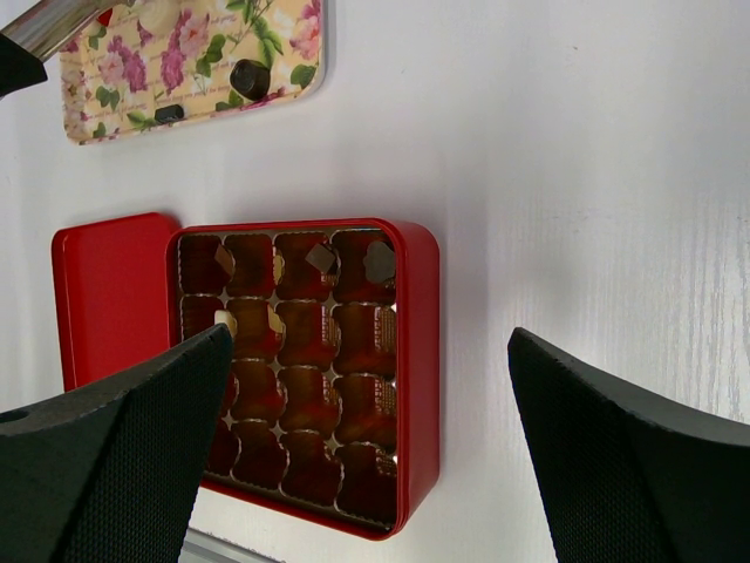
- Would a rightward swipe starting at the brown insert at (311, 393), as seen by the camera, head toward the red lid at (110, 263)?
- No
- Is it wrong to say that the red lid sits right of the brown insert from the camera's point of view?
- Yes
- Should someone behind the camera, looking the same way, grab the flowered tray at (123, 73) with their left or right hand to avoid reaching across their body?
- Left
- Which side border of the image, left or right, has less space between it and the red box at (118, 286)?
- Left
- Moving sideways at a steady speed, the red box at (118, 286) would exit the picture slowest by heading which way, left or right?
- Right
- A graduated filter darkens the photo progressively toward its top edge. Which of the brown insert or the red lid gets darkened more?
- The red lid
